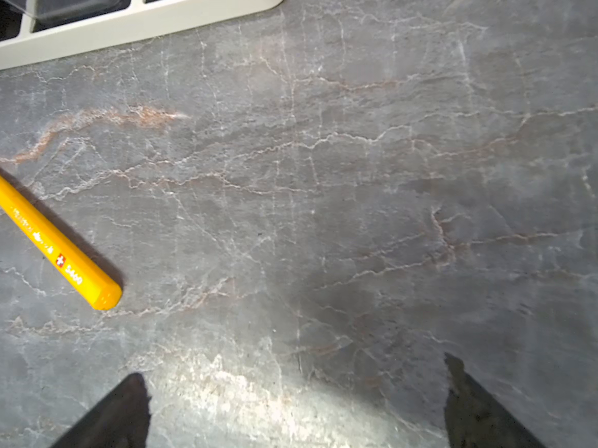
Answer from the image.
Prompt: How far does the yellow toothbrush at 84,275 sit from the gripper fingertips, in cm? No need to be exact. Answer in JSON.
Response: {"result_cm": 13}

